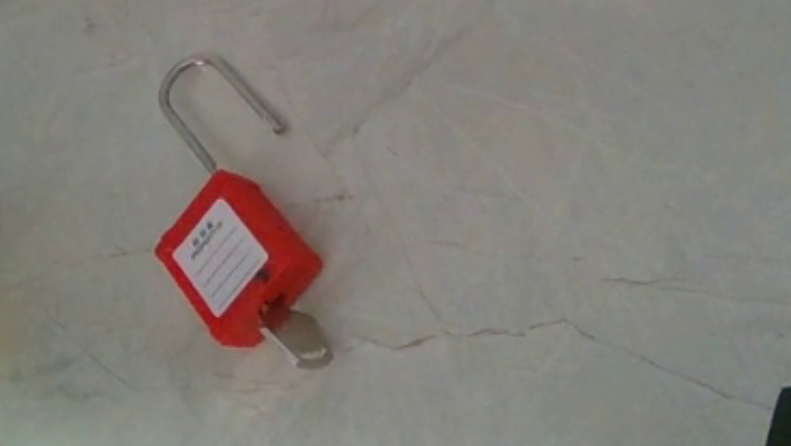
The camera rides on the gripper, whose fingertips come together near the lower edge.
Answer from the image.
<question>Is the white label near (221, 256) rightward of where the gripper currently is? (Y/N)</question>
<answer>N</answer>
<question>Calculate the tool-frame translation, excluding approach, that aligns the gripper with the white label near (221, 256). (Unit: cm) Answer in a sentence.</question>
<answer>You'd move 4.0 cm left and 8.8 cm down.</answer>
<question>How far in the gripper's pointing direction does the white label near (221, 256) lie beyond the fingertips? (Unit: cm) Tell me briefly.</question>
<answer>Roughly 15.8 cm.</answer>
